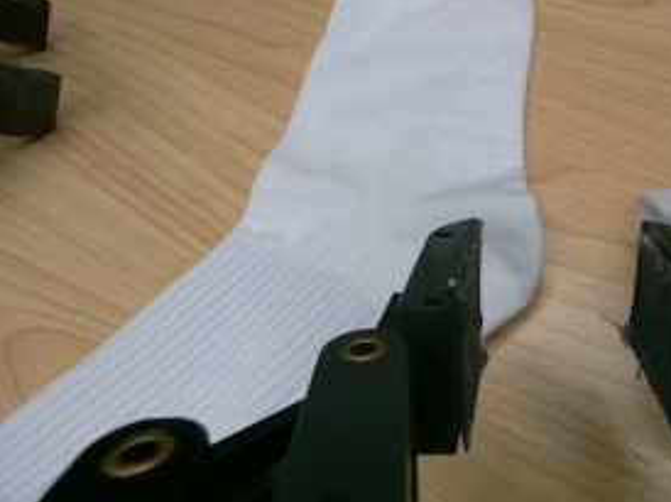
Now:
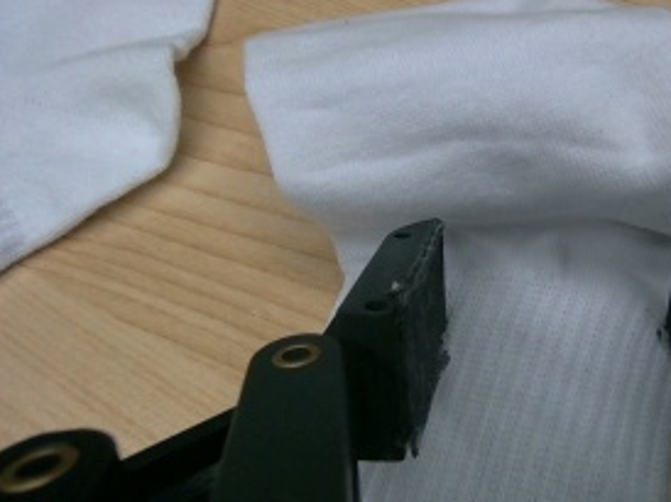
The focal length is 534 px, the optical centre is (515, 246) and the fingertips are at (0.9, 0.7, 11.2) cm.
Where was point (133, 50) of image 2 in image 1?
[487, 192]
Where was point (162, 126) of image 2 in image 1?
[526, 267]
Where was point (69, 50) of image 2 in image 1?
[423, 187]
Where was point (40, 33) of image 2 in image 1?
[390, 167]
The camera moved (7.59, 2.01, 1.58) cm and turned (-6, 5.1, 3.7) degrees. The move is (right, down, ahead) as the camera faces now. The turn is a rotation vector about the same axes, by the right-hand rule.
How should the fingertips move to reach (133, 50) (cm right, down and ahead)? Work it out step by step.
In image 1: (487, 192)
Lens distortion: small
Corrected for the turn = (487, 192) rotated by (6, -5.1, -3.7) degrees = (433, 137)
Shift in x = 433 - 133 = 300 px
Pixels from centre = 433 - 515 = -82 px
Depth = (focal length × move right - pixels from centre × move ahead) / shift = (534 × 7.59 - (-82) × 1.58) / 300 = (4053.06 - (-129.56)) / 300 = 4182.62 / 300 = 13.9 cm
Right of the camera ≈ -10.1 cm
Down from the camera ≈ -5.2 cm
Offset = (right, down, depth) - fingertips = (-10.1, -5.2, 13.9) - (0.9, 0.7, 11.2) = (-11.0, -5.9, 2.7) cm
Between the fingers? no
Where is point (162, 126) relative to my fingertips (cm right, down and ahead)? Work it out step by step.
In image 1: (526, 267)
Lens distortion: small
Corrected for the turn = (526, 267) rotated by (6, -5.1, -3.7) degrees = (478, 212)
Shift in x = 478 - 162 = 316 px
Pixels from centre = 478 - 515 = -37 px
Depth = (focal length × move right - pixels from centre × move ahead) / shift = (534 × 7.59 - (-37) × 1.58) / 316 = (4053.06 - (-58.46)) / 316 = 4111.52 / 316 = 13.0 cm
Right of the camera = (x - centre x) × depth / focal length = (162 - 515) × 13.0 / 534 = -8.6 cm
Down from the camera = (y - centre y) × depth / focal length = (126 - 246) × 13.0 / 534 = -2.9 cm
Offset = (right, down, depth) - fingertips = (-8.6, -2.9, 13.0) - (0.9, 0.7, 11.2) = (-9.5, -3.6, 1.8) cm
Between the fingers? no
